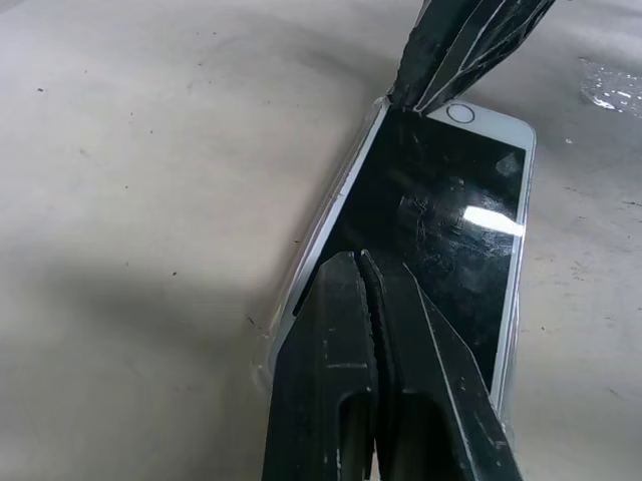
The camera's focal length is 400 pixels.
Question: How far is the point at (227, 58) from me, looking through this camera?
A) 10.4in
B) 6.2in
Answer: B

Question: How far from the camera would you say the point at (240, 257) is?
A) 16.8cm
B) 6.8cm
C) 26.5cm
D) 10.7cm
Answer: D

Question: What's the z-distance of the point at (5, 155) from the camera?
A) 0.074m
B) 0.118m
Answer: B

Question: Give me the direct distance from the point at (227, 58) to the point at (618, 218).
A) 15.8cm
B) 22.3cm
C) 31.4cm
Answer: A

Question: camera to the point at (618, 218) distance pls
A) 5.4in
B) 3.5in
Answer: A

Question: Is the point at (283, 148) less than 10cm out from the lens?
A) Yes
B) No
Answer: B

